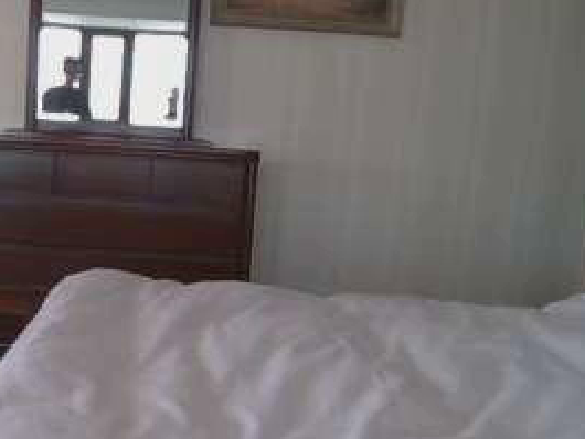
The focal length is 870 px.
Let me know the depth of pixel 305,36.
(1) 373cm
(2) 1324cm
(3) 703cm
(4) 198cm
Answer: (1)
So how far away from us is pixel 572,268 in this picture?
(1) 828cm
(2) 403cm
Answer: (2)
Kindly provide the distance between pixel 389,257 and pixel 447,248.
(1) 55cm
(2) 119cm
(3) 25cm
(4) 258cm
Answer: (3)
